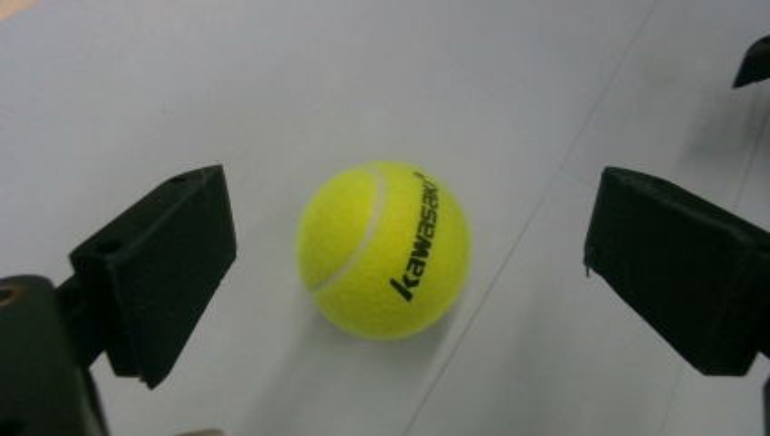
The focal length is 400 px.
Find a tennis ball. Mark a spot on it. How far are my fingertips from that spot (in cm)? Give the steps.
Where the fingertips would meet: at (402, 201), depth: about 10.8 cm
Tennis ball: at (382, 247), depth: about 12.2 cm
Forward = object depth - fingertip depth = 12.2 - 10.8 = 1.4 cm
Right of the fingertips: about -0.6 cm
Down from the fingertips: about 1.4 cm
Total distance = sqrt(forward^2 + right^2 + down^2) = sqrt(1.4^2 + (-0.6)^2 + 1.4^2) = 2.1 cm
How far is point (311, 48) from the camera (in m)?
0.234
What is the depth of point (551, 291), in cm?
18.9
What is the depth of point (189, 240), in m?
0.077
